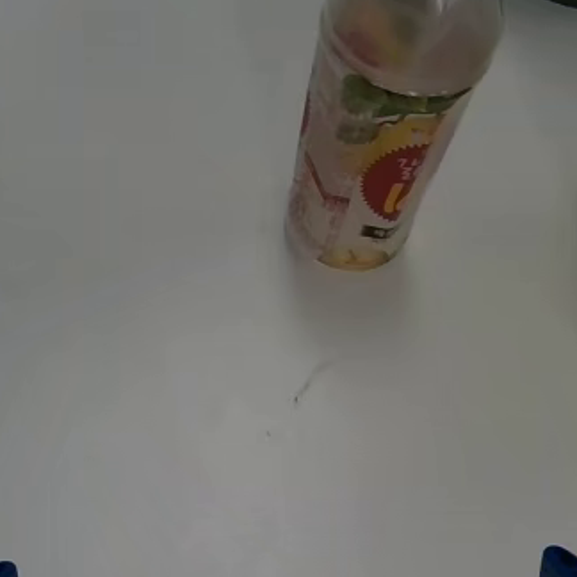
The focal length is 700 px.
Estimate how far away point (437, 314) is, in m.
0.379
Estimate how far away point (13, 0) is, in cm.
42.2
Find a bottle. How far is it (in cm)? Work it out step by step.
Location: (403, 34)
Edge pixels: (326, 1), (481, 74)
Size in the image = √((481 - 326)² + (74 - 1)²) = 171 px
Real size ≈ 6.2 cm
Distance from the camera = focal length × real size / size in the image = 700 × 6.2 / 171 = 25.4 cm
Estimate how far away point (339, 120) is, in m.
0.281
